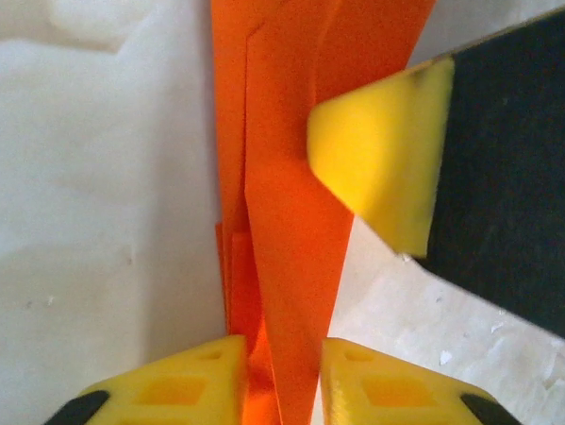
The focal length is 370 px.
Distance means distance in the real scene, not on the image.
how far apart the spot at pixel [352, 89] and the spot at pixel [272, 78]
Tell me briefly.
Answer:
Estimated: 2.5 centimeters.
How far apart are the spot at pixel [334, 363] and the spot at pixel [513, 343] in real space, point to point? Tell me briefly.
Answer:
~15.6 centimeters
Camera distance of the spot at pixel [513, 343]? Tell me briefly.
Answer:
The camera is 18.5 centimeters from the spot at pixel [513, 343].
Say whether the spot at pixel [316, 318] is located less than 5 centimeters from the camera that shot this. Reply YES or NO.
Answer:
NO
